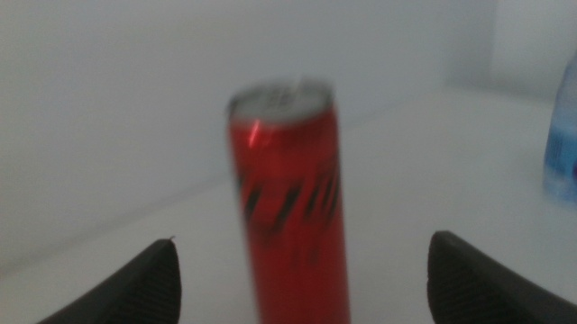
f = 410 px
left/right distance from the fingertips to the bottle right by 229 millimetres
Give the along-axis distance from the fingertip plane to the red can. 80 millimetres
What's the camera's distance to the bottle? 352 millimetres
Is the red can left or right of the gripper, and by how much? left by 2 millimetres
